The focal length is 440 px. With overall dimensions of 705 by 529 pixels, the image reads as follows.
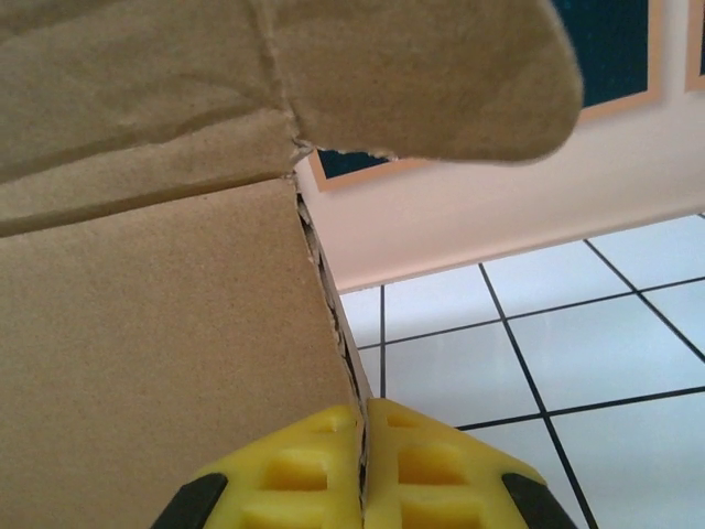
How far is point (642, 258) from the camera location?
362 mm

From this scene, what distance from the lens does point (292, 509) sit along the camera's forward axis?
57mm

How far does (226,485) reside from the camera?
0.061 m

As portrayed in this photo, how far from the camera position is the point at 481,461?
6.6 cm

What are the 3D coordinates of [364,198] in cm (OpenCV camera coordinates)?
(1.2, -7.2, 45.1)

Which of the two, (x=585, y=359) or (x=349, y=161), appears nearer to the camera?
(x=585, y=359)

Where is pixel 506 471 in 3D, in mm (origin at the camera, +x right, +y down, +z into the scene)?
(23, 30, 63)

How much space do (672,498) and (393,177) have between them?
1.077 ft

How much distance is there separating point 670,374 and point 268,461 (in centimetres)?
27.9

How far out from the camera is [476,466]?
65mm

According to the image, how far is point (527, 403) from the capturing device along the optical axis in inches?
10.60

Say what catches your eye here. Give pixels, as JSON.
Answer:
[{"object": "upright cardboard wall", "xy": [165, 332]}]

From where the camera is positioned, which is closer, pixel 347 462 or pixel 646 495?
pixel 347 462

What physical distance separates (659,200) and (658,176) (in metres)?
0.024

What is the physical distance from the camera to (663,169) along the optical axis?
416mm

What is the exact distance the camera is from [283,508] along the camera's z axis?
57 millimetres

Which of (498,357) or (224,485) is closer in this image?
(224,485)

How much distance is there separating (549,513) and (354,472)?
0.026 meters
